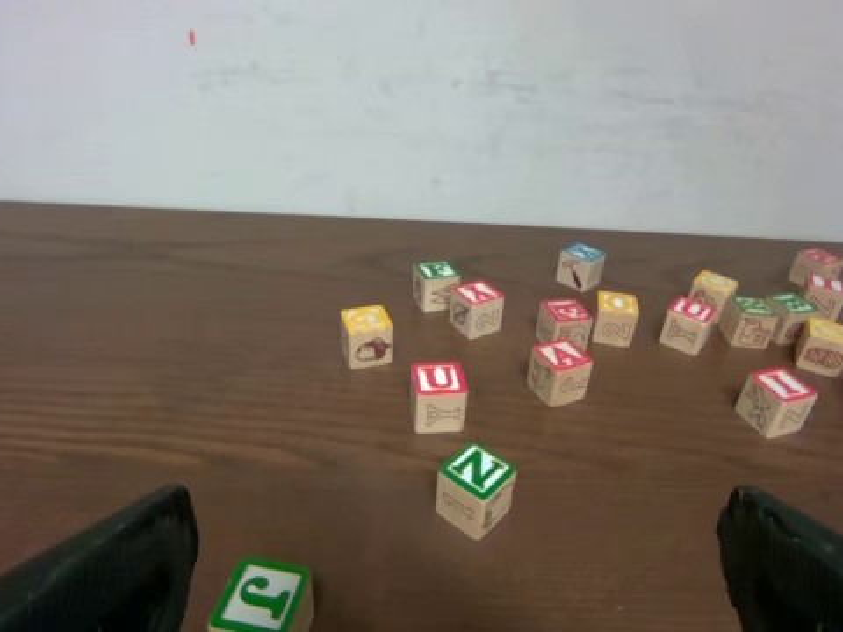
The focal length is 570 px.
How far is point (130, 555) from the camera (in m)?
0.079
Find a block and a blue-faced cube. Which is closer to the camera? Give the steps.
Block: pixel (475, 474), depth ~ 27.9 cm
Blue-faced cube: pixel (580, 257), depth ~ 49.8 cm
Depths: 27.9 < 49.8
Closer to the camera: block
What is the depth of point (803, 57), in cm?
55.3
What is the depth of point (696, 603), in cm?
26.1
